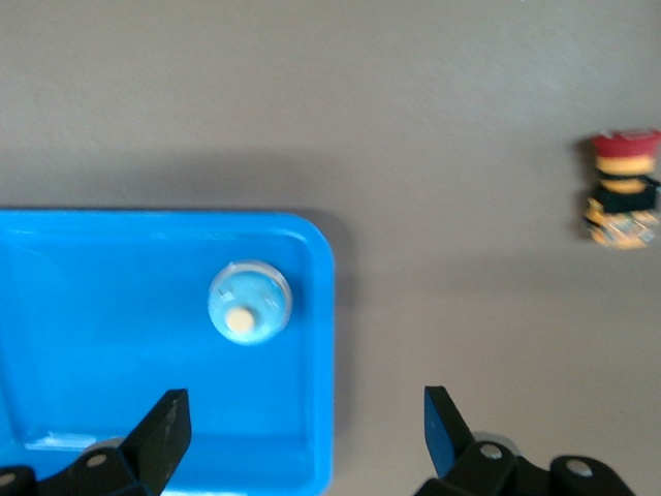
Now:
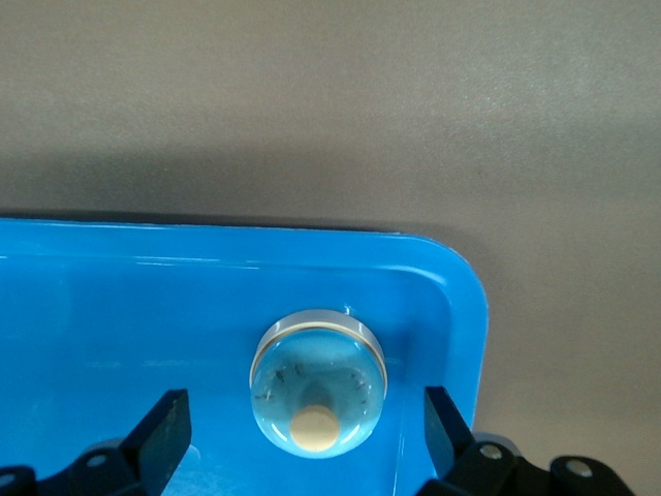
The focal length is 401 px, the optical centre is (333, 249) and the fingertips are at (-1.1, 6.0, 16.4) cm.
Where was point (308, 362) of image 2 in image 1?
[238, 287]
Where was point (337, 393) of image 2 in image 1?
[253, 303]
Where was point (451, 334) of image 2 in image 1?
[313, 272]
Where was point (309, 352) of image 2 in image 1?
[239, 282]
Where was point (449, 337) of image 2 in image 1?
[313, 274]
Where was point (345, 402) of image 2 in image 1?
[258, 308]
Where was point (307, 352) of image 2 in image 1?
[238, 282]
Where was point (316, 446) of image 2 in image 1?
[242, 331]
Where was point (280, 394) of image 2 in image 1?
[222, 304]
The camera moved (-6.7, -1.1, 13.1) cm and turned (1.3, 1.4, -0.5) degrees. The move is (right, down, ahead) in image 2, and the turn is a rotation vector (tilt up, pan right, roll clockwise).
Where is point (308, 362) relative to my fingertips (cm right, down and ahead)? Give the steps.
In image 1: (238, 287)
Lens distortion: small
With the camera's turn undone = (238, 287) rotated by (-1.3, -1.4, 0.5) degrees = (227, 296)
Shift in x = 227 - 308 = -81 px
Pixels from centre = 227 - 333 = -106 px
Depth = (focal length * move right - pixels from centre * move ahead) / shift = (401 * (-6.7) - (-106) * 13.1) / (-81) = (-2686.7 - (-1388.6)) / (-81) = -1298.1 / (-81) = 16.0 cm
Right of the camera = (x - centre x) * depth / focal length = (308 - 333) * 16.0 / 401 = -1.0 cm
Down from the camera = (y - centre y) * depth / focal length = (362 - 249) * 16.0 / 401 = 4.5 cm
Offset = (right, down, depth) - fingertips = (-1.0, 4.5, 16.0) - (-1.1, 6.0, 16.4) = (0.1, -1.5, -0.4) cm
Between the fingers? maybe
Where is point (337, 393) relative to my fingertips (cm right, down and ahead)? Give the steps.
In image 1: (253, 303)
Lens distortion: small
With the camera's turn undone = (253, 303) rotated by (-1.3, -1.4, 0.5) degrees = (242, 312)
Shift in x = 242 - 337 = -95 px
Pixels from centre = 242 - 333 = -91 px
Depth = (focal length * move right - pixels from centre * move ahead) / shift = (401 * (-6.7) - (-91) * 13.1) / (-95) = (-2686.7 - (-1192.1)) / (-95) = -1494.6 / (-95) = 15.7 cm
Right of the camera = (x - centre x) * depth / focal length = (337 - 333) * 15.7 / 401 = 0.2 cm
Down from the camera = (y - centre y) * depth / focal length = (393 - 249) * 15.7 / 401 = 5.6 cm
Offset = (right, down, depth) - fingertips = (0.2, 5.6, 15.7) - (-1.1, 6.0, 16.4) = (1.3, -0.4, -0.7) cm
Between the fingers? yes
